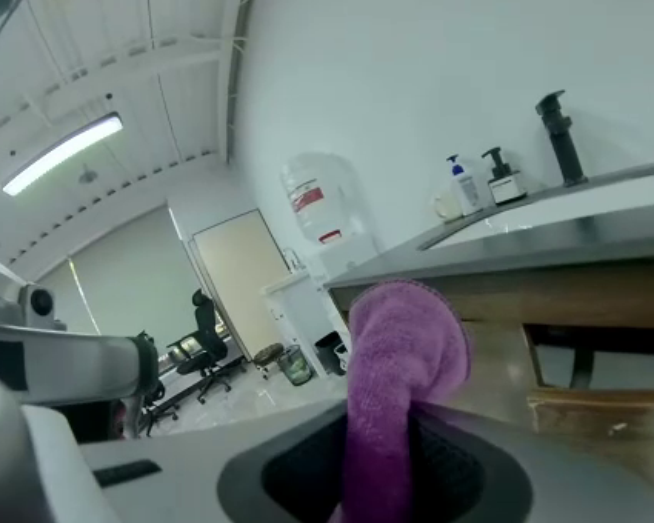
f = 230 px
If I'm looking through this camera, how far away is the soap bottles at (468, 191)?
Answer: ~22.1 inches
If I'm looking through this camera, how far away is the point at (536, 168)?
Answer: ~16.0 inches
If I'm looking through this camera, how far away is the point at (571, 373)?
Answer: ~4.7 inches
